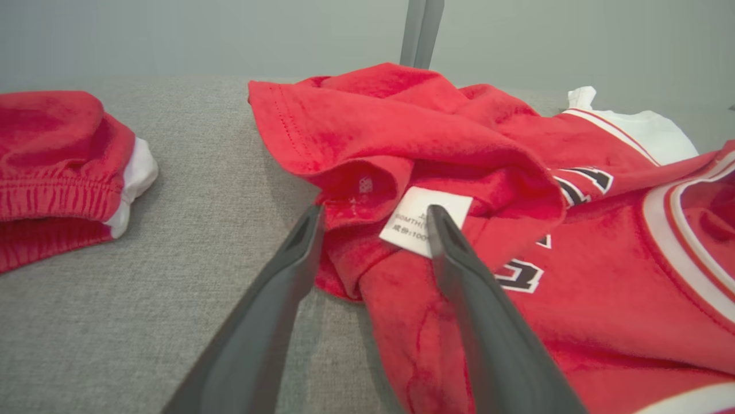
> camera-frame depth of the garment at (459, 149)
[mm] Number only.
113
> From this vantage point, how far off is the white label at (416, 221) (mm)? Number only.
112
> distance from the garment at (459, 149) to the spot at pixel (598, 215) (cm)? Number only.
11.6
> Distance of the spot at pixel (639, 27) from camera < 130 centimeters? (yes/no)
yes
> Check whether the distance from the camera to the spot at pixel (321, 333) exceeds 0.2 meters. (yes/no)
no
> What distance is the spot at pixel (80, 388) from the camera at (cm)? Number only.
10.0
